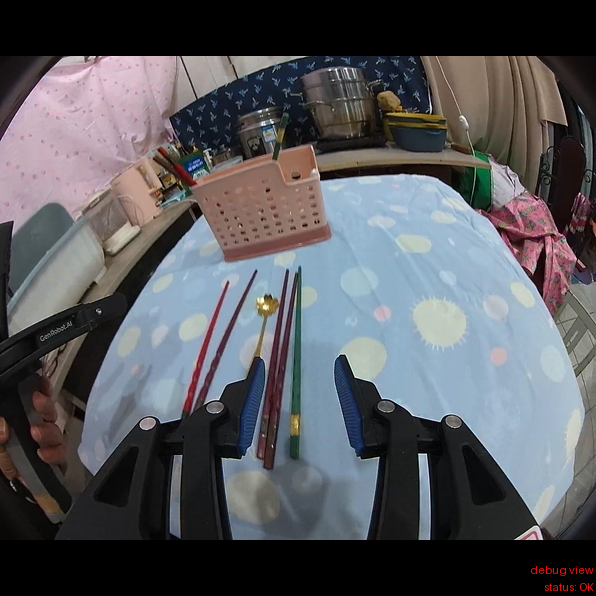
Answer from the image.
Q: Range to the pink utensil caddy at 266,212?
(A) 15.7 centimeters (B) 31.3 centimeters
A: (B)
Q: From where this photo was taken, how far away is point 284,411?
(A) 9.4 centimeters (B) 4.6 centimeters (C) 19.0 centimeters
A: (C)
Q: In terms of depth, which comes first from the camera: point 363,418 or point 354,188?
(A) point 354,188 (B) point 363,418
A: (B)
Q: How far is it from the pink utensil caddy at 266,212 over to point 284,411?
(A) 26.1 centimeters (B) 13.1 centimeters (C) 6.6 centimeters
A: (A)
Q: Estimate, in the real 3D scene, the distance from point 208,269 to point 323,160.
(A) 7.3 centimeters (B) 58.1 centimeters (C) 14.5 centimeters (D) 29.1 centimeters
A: (B)
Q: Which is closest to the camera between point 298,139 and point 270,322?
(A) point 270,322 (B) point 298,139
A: (A)
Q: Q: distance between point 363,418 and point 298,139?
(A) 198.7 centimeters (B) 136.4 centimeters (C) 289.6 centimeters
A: (B)
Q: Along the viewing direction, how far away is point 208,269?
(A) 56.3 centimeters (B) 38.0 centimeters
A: (B)
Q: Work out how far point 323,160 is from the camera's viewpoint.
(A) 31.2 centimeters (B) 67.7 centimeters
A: (B)
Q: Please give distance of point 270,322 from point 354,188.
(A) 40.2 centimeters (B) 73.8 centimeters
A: (A)
